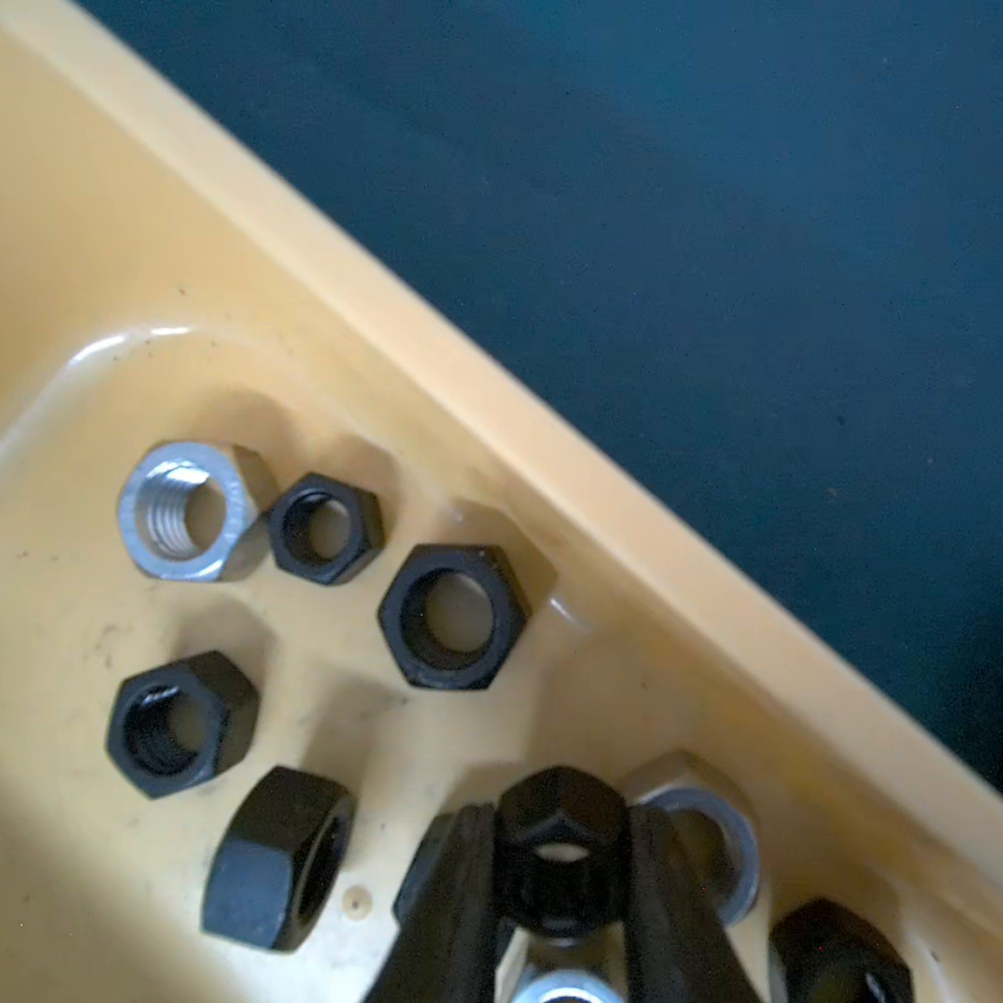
Ignore everything else; how wide is the black nut? Answer in a sentence.
Answer: Width-wise, the black nut comes in at 0.8 inches.
Camera-to-black nut range? Answer in a sentence.
Answer: As far as I can tell, the black nut is 3.3 inches from the camera.
